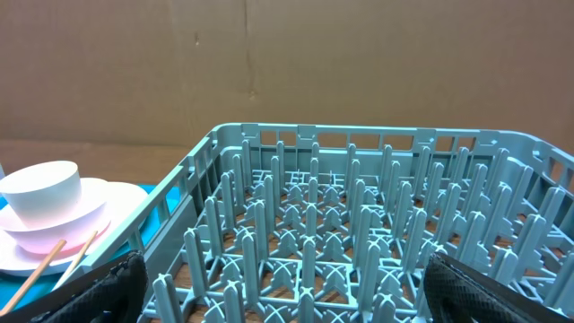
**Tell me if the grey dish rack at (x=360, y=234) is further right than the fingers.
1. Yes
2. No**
1

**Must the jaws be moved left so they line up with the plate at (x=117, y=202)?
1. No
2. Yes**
2

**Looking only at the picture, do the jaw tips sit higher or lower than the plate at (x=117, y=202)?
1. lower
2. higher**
1

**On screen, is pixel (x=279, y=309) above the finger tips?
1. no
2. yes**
1

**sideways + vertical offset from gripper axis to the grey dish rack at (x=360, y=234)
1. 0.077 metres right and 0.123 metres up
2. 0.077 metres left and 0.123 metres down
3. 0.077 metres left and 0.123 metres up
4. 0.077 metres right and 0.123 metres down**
4

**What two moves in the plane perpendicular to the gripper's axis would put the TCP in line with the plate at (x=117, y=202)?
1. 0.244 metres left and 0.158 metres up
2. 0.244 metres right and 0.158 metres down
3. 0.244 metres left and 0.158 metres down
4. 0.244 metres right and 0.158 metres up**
3

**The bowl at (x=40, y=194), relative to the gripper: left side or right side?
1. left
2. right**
1

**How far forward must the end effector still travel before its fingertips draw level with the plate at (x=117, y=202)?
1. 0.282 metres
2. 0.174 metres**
1

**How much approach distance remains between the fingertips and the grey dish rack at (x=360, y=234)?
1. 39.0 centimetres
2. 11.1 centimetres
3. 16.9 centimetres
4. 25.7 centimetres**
3

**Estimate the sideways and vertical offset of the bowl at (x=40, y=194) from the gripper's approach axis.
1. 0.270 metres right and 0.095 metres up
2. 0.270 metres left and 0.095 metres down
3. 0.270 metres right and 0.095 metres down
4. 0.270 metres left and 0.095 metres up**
2

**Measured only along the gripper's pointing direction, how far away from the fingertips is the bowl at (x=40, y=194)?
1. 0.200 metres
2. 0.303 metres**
1

